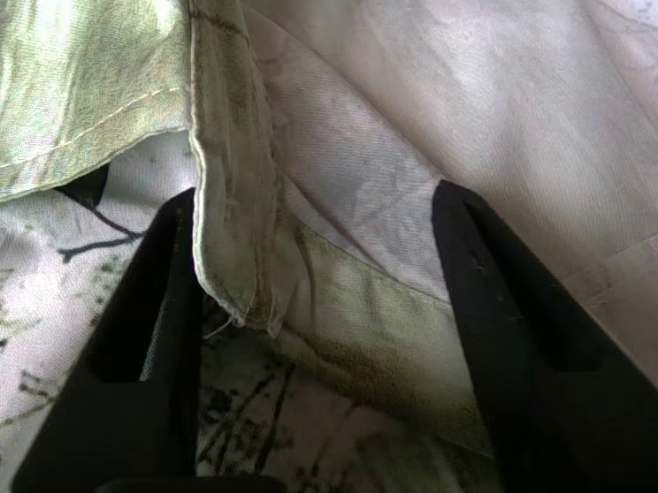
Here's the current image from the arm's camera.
how far away is the surface at [385, 256] from the surface at [59, 221]
Give it in m. Roughly is fine. 0.06
Can you tell me which is farther away, the surface at [87, 242] or the surface at [615, 58]? surface at [615, 58]
The surface at [384, 183] is how far from the camera (m)? Roughly is fine. 0.11
